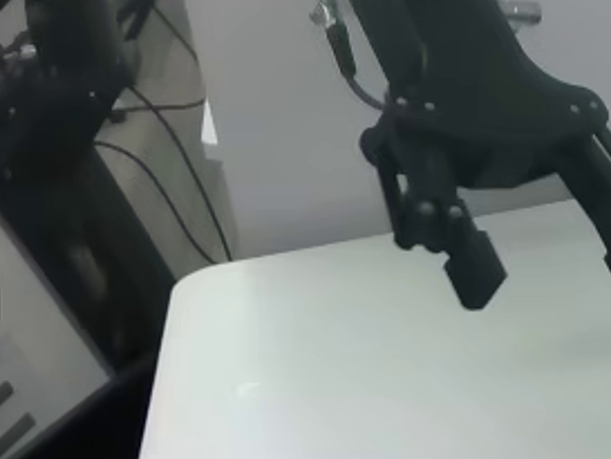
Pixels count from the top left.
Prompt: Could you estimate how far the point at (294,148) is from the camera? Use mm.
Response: 867 millimetres

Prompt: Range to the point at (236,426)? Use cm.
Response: 67 centimetres

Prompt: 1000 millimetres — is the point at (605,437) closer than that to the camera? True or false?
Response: true

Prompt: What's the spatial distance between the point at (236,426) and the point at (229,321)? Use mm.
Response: 129 millimetres

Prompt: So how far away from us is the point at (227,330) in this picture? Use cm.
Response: 78 centimetres

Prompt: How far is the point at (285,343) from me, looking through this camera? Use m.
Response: 0.75 metres

